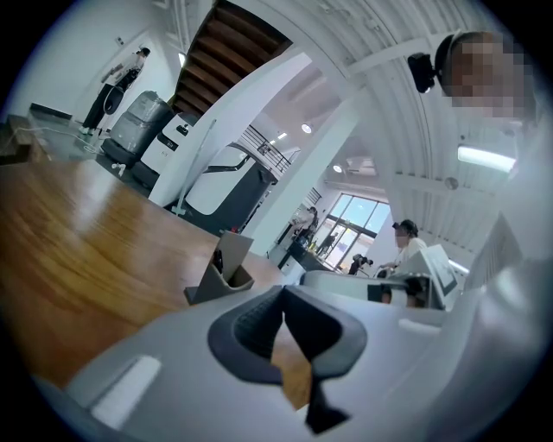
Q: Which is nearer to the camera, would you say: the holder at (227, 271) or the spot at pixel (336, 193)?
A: The holder at (227, 271) is nearer.
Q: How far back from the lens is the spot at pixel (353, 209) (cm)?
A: 653.5 cm.
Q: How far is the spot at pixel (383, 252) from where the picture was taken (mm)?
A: The spot at pixel (383, 252) sits about 4480 mm away.
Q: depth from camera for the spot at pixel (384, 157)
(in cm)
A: The spot at pixel (384, 157) sits about 169.5 cm away.
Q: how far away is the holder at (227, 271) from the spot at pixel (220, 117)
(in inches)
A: ~47.5 in
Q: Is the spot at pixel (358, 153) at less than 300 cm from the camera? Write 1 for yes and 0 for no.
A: 0
